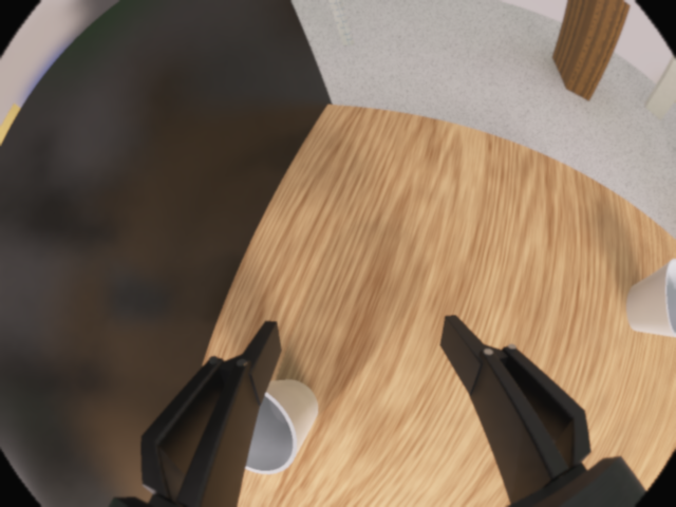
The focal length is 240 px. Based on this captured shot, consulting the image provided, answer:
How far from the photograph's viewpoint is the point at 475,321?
8.14 inches

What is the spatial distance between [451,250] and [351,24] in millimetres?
2596

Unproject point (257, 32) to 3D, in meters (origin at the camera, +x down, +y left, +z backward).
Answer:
(-0.232, 0.085, -0.169)

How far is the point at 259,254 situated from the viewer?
0.949 feet

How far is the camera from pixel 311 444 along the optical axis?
207 millimetres

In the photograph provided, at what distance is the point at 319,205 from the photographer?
0.288 meters

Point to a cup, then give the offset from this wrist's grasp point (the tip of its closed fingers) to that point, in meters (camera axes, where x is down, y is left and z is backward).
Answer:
(277,429), offset (0.135, 0.079, -0.063)

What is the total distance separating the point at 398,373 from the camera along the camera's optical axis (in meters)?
0.212

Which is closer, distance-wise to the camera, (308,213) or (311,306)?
(311,306)

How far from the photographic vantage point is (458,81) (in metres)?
1.073

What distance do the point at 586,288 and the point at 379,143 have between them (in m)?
0.325

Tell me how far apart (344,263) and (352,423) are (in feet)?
0.562

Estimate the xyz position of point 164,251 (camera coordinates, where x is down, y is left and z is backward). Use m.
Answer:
(-0.001, 0.159, -0.183)

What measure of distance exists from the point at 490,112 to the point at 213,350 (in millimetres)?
1488

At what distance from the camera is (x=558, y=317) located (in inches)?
7.05

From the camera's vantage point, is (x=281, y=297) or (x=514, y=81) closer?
(x=281, y=297)

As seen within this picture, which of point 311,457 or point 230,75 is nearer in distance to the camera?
point 230,75

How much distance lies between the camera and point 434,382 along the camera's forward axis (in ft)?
0.655
